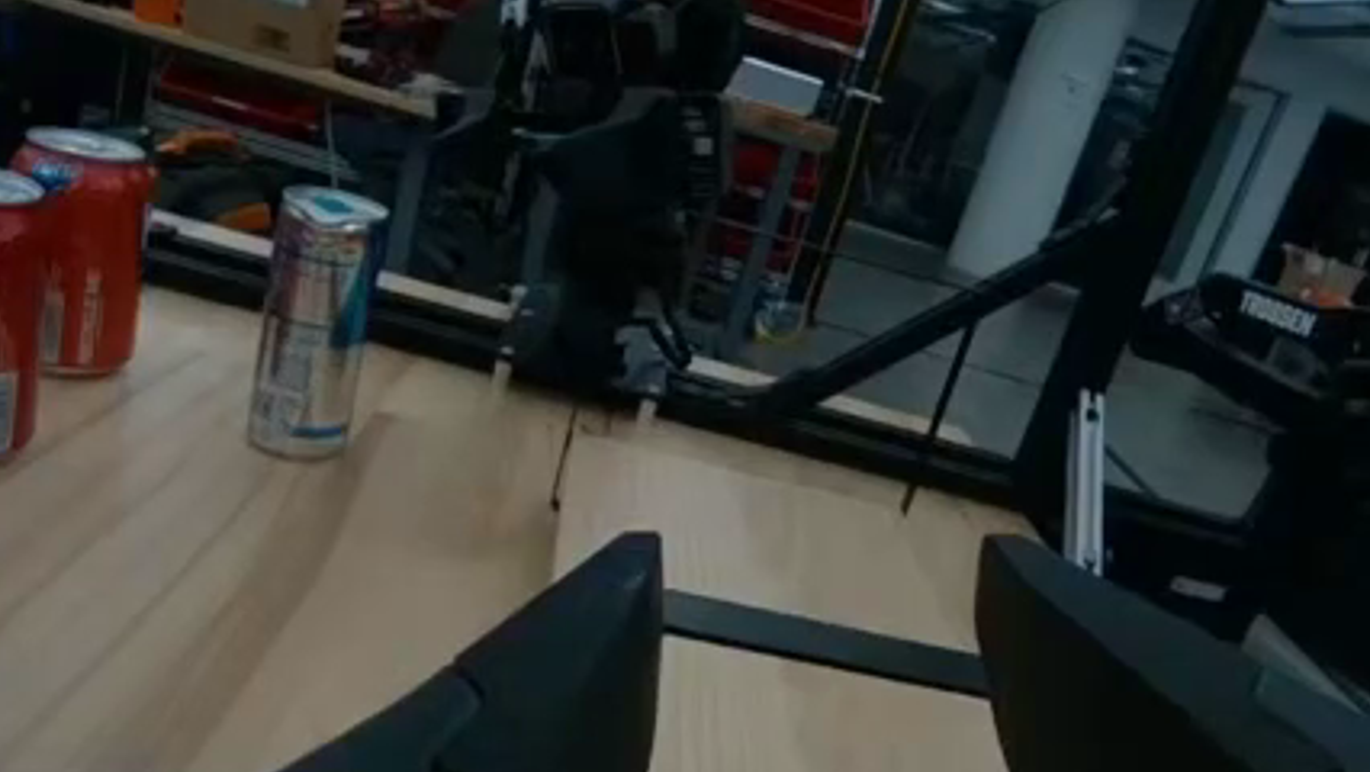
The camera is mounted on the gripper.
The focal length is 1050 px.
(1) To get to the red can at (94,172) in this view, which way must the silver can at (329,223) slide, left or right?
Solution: left
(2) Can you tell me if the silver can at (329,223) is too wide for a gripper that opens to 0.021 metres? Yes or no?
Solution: yes
